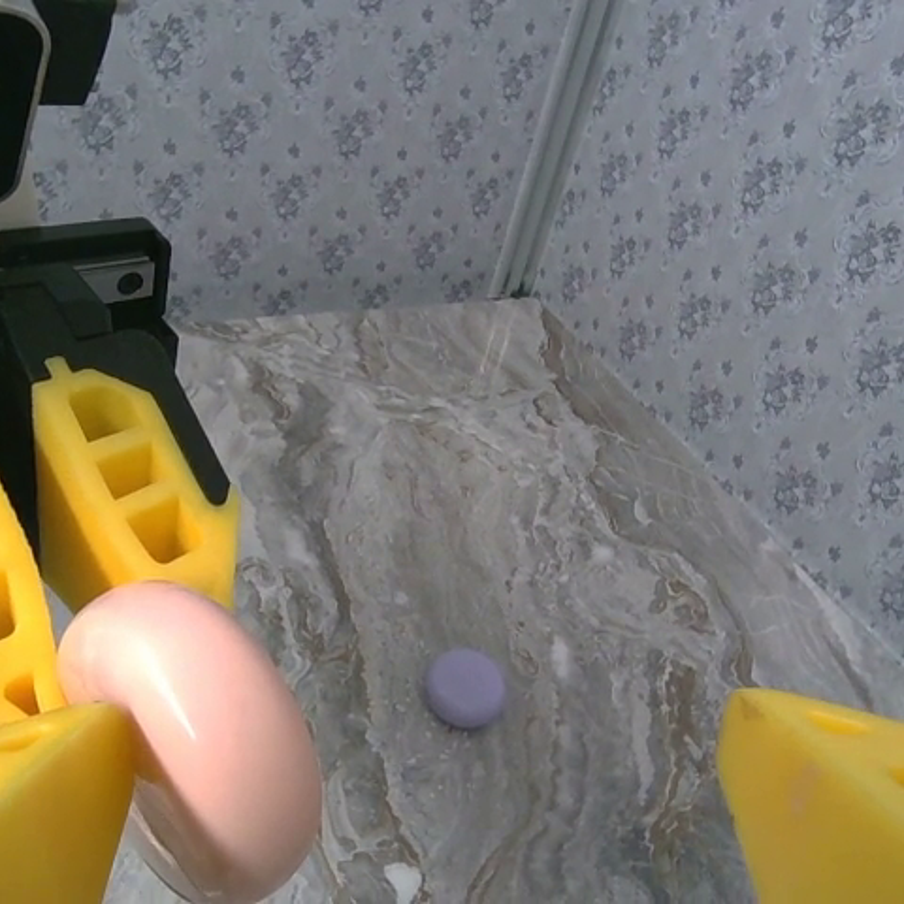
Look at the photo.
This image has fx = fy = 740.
- Quick one: is the lilac case under 9 centimeters wide? (Y/N)
- Y
- What's the z-distance of the lilac case from the camera? Use a full sentence.
- The estimated depth of the lilac case from the camera is 43.9 centimeters.
